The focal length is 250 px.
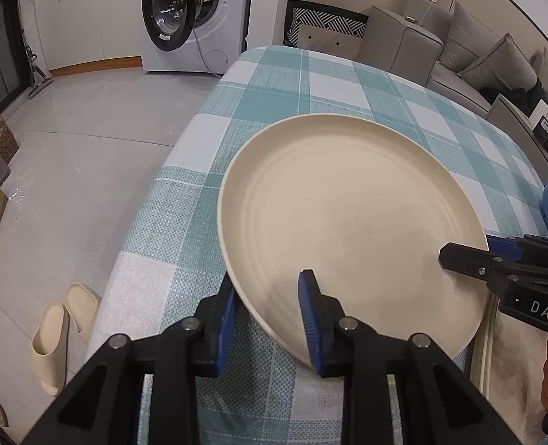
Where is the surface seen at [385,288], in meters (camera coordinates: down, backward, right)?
(0.042, -0.138, 0.069)

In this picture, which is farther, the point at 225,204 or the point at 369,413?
the point at 225,204

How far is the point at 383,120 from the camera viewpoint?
25.0cm

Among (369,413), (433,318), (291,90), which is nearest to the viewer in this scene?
(369,413)

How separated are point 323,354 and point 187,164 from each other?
15.8 centimetres

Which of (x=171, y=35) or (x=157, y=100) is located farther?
(x=157, y=100)

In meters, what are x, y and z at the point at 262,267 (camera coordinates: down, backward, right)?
(0.025, -0.134, -0.006)

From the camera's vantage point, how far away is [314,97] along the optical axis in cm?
25.3

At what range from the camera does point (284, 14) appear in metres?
1.09

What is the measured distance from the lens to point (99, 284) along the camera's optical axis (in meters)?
0.54

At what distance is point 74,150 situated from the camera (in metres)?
0.77

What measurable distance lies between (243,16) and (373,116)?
106.6 cm

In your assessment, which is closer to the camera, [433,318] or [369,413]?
[369,413]

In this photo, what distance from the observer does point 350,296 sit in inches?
5.27

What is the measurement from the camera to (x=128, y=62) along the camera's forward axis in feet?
3.79

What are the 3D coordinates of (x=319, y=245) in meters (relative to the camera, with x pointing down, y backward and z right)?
(0.014, -0.148, 0.028)

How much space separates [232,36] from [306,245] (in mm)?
1228

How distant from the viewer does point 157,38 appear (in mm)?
842

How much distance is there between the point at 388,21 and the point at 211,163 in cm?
119.2

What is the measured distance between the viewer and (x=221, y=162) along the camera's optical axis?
0.18 meters

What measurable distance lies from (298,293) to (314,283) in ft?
0.05

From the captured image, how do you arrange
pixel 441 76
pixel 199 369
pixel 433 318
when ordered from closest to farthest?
pixel 199 369 → pixel 433 318 → pixel 441 76

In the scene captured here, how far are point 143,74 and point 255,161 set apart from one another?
59.49 inches
